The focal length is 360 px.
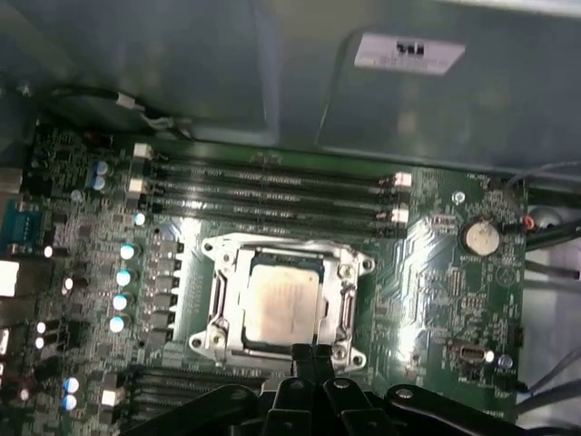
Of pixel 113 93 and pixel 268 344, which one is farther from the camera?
pixel 268 344

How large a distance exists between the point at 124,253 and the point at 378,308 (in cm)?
14.9

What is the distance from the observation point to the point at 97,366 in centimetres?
20.6

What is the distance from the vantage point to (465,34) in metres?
0.096

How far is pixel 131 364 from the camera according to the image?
20.5 centimetres

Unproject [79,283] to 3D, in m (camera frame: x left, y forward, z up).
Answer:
(0.119, 0.203, -0.035)

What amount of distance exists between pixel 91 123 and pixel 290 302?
0.153m

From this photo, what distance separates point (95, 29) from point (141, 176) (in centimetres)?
9.3

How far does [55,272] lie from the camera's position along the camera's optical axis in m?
0.209

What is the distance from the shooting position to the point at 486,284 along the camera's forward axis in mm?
214

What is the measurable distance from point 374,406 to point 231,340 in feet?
0.360

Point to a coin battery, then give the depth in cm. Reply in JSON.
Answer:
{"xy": [480, 238], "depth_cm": 21.1}

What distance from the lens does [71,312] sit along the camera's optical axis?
8.15 inches

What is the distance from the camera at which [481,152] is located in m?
0.188

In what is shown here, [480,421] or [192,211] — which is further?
[192,211]

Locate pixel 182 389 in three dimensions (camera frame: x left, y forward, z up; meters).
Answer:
(0.060, 0.204, -0.095)

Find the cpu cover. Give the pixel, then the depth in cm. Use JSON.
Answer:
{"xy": [222, 292], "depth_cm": 20.6}

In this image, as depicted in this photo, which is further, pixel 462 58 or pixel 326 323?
pixel 326 323

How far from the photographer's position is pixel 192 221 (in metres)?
0.214
